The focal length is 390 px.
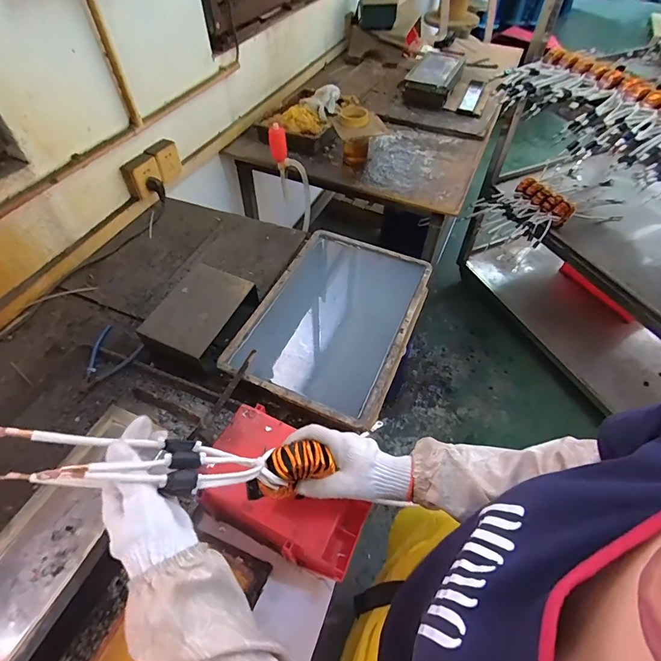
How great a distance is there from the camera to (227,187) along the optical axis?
1.396m

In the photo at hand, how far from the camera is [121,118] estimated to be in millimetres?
953

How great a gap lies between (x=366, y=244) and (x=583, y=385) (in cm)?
121.9

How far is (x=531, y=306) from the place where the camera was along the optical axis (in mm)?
1786

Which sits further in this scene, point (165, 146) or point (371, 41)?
point (371, 41)

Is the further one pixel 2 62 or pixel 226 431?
pixel 2 62

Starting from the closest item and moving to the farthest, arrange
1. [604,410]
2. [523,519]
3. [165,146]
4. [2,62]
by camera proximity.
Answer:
1. [523,519]
2. [2,62]
3. [165,146]
4. [604,410]

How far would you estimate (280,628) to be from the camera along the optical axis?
1.724ft

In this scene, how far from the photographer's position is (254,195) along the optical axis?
4.773 ft

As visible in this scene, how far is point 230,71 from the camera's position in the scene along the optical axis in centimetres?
124.4

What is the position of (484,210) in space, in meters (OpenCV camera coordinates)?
(0.570, -0.443, 1.446)

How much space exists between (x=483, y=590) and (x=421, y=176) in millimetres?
1211

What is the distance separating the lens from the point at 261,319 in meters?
0.775

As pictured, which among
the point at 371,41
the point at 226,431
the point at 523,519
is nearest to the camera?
the point at 523,519

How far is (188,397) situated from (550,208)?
4.484 ft

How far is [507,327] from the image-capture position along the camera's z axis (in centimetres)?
178.8

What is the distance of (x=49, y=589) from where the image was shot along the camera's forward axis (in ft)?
1.566

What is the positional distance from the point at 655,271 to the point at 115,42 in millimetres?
1718

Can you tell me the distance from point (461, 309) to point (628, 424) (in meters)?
1.601

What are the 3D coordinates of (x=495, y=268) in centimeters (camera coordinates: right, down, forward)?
(77.3, -29.2, 183.8)

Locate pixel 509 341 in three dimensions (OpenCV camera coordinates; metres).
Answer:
(0.803, 0.050, 1.756)

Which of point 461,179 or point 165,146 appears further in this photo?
point 461,179

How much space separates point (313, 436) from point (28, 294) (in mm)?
800
